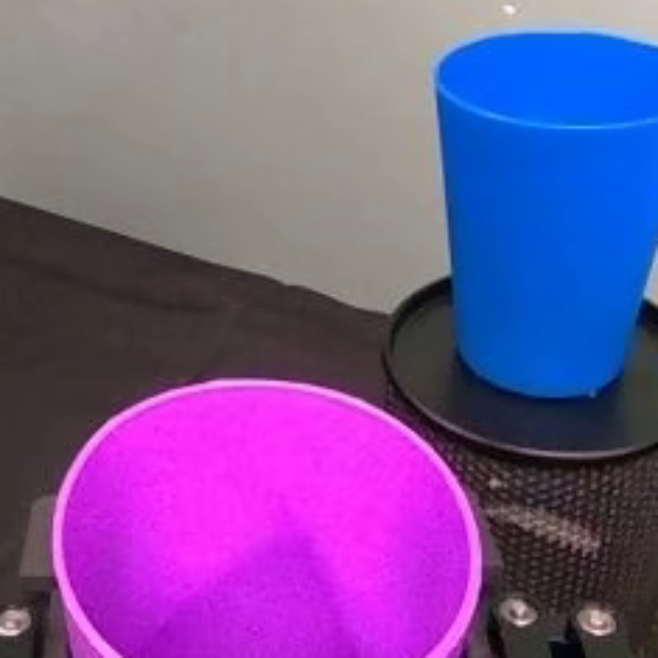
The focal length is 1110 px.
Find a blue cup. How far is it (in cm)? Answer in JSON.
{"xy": [564, 130], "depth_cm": 24.1}
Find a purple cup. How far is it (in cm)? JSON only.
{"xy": [267, 550], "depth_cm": 16.3}
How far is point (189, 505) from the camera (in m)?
0.160
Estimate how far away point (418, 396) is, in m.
0.288
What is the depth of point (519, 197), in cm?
25.5
